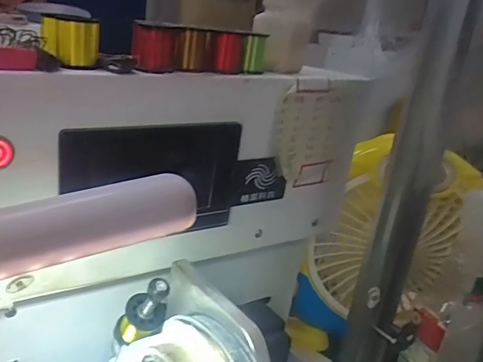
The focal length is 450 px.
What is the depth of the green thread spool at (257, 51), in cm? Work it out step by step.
Edge pixels: (257, 33), (252, 73)
True size ≈ 3.2 cm
Size in the image = √((257 − 252)² + (73 − 33)²) = 40 px
Distance from the camera = focal length × true size ÷ size in the image = 450 × 3.2 ÷ 40 = 36.0 cm
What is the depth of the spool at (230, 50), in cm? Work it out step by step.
Edge pixels: (230, 32), (227, 73)
True size ≈ 3.1 cm
Size in the image = √((230 − 227)² + (73 − 32)²) = 41 px
Distance from the camera = focal length × true size ÷ size in the image = 450 × 3.1 ÷ 41 = 34.0 cm
